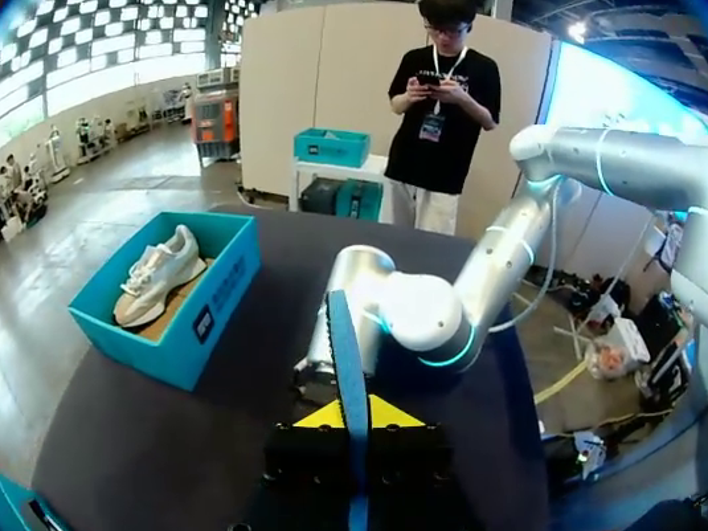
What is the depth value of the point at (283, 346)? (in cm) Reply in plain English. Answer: I'd say 50 cm.
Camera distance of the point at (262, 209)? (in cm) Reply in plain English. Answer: 93 cm from the camera.
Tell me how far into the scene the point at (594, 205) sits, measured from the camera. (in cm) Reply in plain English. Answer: Estimated at 161 cm.
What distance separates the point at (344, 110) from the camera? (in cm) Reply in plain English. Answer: The point at (344, 110) sits about 188 cm away.
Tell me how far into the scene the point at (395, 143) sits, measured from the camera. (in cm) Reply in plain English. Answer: I'd estimate 117 cm.
